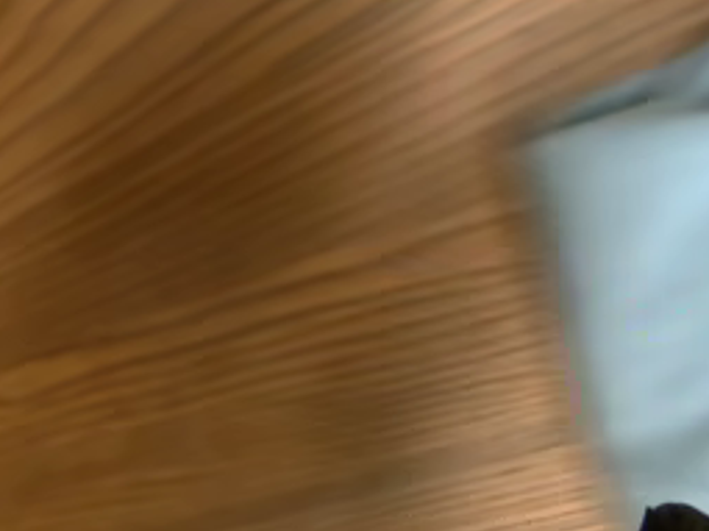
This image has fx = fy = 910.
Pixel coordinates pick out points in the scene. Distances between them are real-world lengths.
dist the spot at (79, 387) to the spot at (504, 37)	176 millimeters
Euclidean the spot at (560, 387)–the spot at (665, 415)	32 millimeters
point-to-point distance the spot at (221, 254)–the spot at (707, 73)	149 millimeters
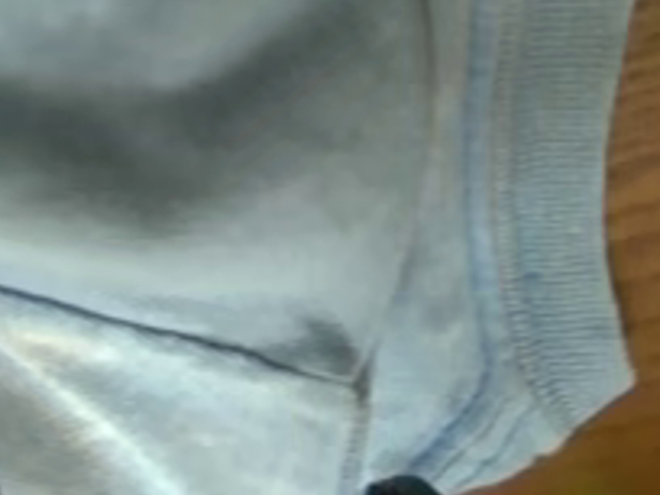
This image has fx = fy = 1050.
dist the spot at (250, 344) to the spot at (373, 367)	22 millimeters
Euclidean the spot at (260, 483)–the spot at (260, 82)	80 millimeters
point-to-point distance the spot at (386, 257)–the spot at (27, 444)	72 millimeters
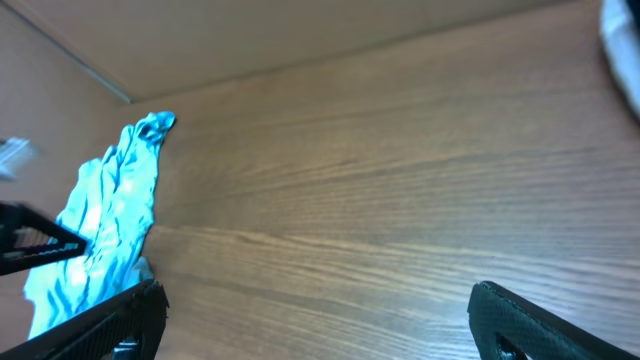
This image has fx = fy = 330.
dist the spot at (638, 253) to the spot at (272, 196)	398 millimeters
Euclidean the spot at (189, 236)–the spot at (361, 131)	315 millimeters
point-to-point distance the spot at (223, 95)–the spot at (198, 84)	127 millimeters
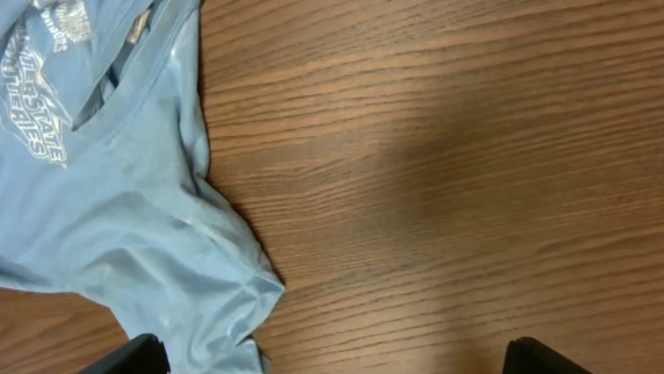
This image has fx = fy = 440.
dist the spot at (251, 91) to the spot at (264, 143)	39 millimeters
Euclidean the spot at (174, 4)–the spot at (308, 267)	223 millimeters
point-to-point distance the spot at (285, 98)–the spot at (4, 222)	286 millimeters
